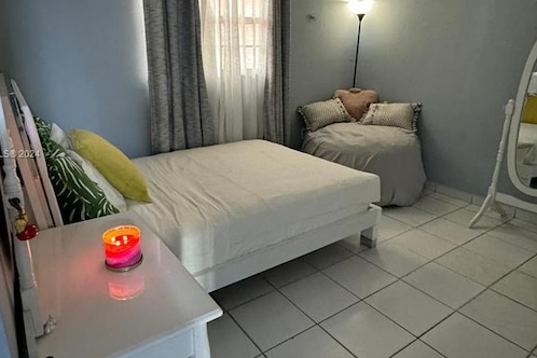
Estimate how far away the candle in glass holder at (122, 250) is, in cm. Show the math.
Edges: (123, 225), (123, 270)
Physical size ≈ 13.3 cm
Size in pixels = 270 - 225 = 45 px
Focal length ≈ 350 px
Depth = focal length × physical size / size in pixels = 350 × 13.3 / 45 = 103.4 cm
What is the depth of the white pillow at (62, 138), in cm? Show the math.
Edges: (51, 123), (70, 149)
Physical size ≈ 16.7 cm
Size in pixels = √((70 - 51)² + (149 - 123)²) = 32 px
Depth = focal length × physical size / size in pixels = 350 × 16.7 / 32 = 182.7 cm
